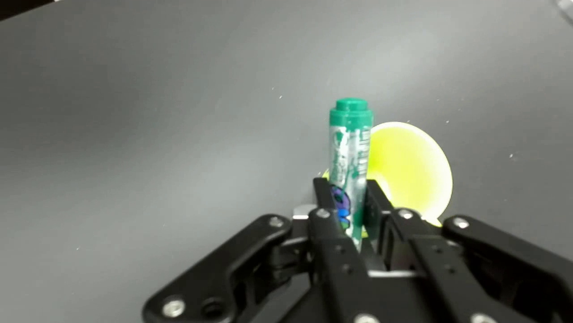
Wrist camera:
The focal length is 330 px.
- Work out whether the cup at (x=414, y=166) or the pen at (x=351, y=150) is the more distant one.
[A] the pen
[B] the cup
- [B]
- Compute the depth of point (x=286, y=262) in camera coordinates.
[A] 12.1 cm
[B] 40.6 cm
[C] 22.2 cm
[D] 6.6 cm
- [A]
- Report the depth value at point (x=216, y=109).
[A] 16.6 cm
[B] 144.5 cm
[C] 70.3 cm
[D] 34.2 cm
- [D]
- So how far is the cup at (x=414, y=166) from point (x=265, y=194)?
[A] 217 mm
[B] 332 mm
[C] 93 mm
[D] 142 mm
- [D]
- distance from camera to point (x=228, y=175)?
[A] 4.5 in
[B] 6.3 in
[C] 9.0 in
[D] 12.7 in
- [D]
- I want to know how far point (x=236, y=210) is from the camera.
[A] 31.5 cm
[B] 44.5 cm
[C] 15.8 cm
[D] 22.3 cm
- [A]
